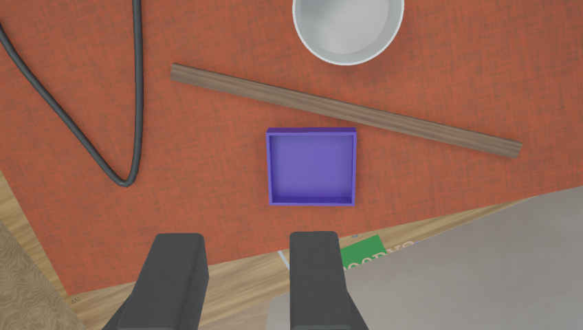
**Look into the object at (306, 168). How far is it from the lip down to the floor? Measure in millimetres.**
14

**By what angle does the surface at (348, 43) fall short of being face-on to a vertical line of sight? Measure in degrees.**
0

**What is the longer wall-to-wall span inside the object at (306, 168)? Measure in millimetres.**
69

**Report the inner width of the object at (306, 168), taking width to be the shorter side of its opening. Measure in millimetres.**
60

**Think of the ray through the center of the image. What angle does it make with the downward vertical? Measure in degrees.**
20

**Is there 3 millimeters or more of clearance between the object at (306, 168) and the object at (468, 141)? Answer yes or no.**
Yes

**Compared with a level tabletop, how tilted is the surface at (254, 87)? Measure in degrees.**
0

